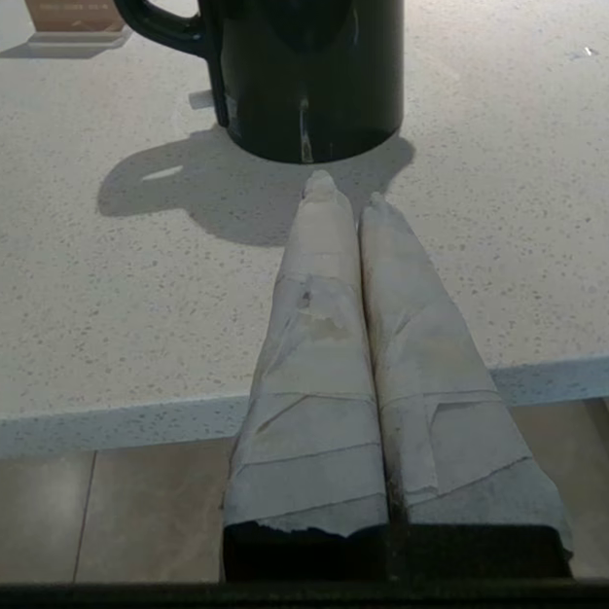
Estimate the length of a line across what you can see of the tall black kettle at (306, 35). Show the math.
True span: about 17.3 cm
Endpoints: (141, 35), (403, 35)
Span in pixels = 403 - 141 = 262 px
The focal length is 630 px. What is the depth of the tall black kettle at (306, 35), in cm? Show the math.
Distance from the camera = focal length * true span / span in pixels = 630 * 17.3 / 262 = 41.6 cm
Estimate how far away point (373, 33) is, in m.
0.395
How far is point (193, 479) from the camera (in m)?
1.184
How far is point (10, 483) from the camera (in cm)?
119.4
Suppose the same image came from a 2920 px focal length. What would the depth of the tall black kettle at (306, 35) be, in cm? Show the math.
Distance from the camera = focal length * true span / span in pixels = 2920 * 17.3 / 262 = 192.8 cm
